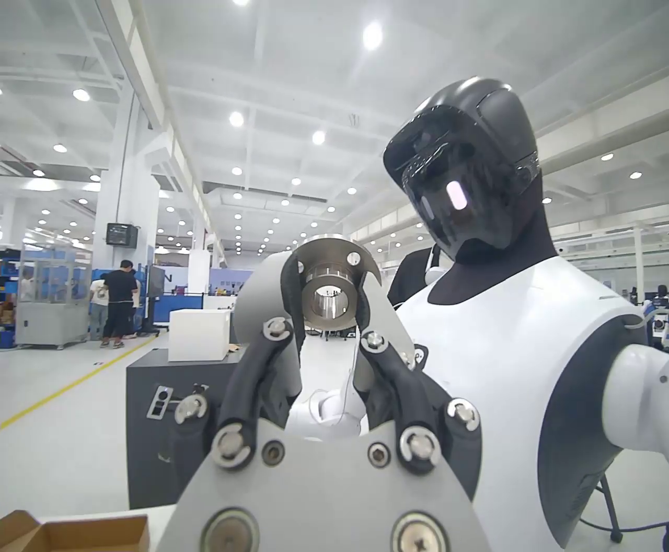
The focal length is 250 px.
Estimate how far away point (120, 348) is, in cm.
465.0
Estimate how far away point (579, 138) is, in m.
4.129
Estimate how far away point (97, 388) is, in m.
2.861
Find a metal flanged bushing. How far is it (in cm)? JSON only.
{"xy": [333, 263], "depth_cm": 13.6}
